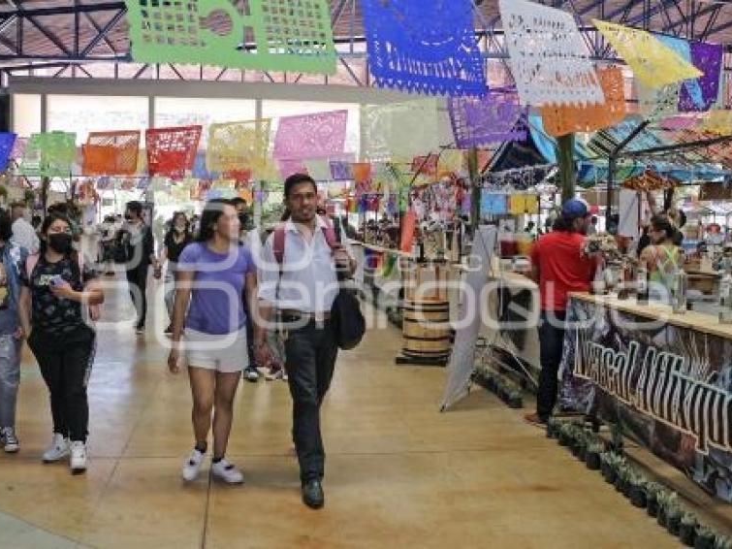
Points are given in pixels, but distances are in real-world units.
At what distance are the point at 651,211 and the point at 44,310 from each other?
8.59m

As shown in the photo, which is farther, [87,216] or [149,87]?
[149,87]

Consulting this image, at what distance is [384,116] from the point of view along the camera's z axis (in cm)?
1114

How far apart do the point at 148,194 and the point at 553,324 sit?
64.2 feet

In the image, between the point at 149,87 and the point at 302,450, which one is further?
the point at 149,87

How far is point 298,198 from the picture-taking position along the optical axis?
173 inches

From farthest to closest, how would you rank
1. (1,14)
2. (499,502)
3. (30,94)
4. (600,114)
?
(30,94), (1,14), (600,114), (499,502)

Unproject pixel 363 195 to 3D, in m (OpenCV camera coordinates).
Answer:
(-0.07, -1.76, 19.09)

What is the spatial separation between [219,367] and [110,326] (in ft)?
23.4

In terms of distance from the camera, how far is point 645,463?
17.0 feet

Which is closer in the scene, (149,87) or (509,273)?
(509,273)

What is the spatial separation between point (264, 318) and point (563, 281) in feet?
7.77

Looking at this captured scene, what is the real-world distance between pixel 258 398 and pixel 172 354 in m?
2.48

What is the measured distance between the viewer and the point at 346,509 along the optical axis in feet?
14.1

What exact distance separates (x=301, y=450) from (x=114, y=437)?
173 cm

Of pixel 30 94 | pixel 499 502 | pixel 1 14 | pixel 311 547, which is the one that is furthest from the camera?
pixel 30 94

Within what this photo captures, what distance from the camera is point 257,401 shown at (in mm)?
6759

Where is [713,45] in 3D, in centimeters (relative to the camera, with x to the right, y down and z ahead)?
(308, -203, 765)

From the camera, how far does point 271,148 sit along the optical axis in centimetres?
1648

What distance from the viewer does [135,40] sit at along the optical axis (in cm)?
451

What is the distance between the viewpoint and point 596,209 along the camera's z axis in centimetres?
1861

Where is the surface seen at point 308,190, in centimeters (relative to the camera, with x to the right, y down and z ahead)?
(-30, -43, 442)

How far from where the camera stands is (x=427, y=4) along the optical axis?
18.2 feet
